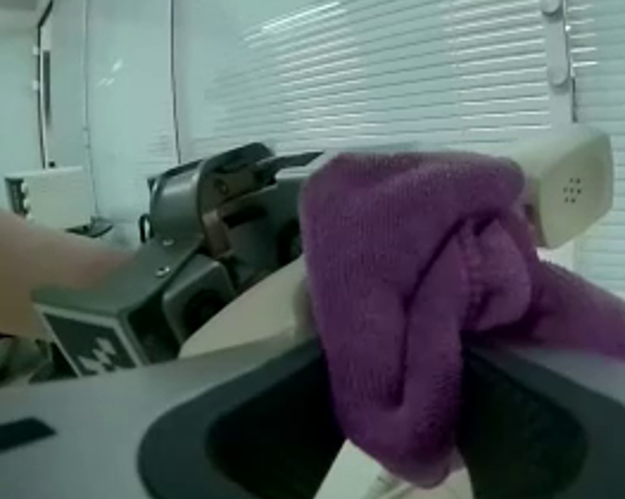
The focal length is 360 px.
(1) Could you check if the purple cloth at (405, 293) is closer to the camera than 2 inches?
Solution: No
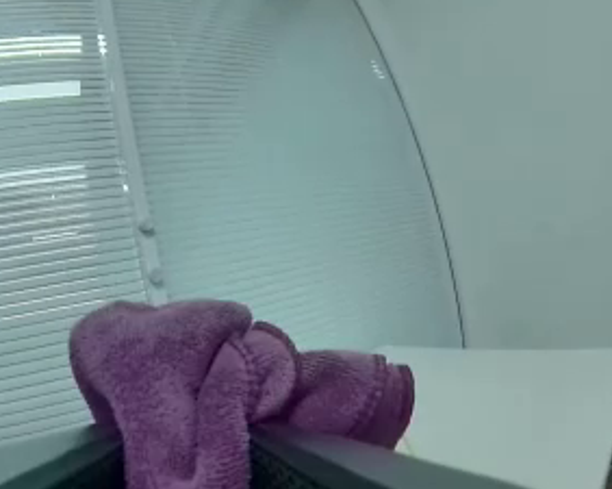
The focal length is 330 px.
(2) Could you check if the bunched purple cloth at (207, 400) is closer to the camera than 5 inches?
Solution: Yes
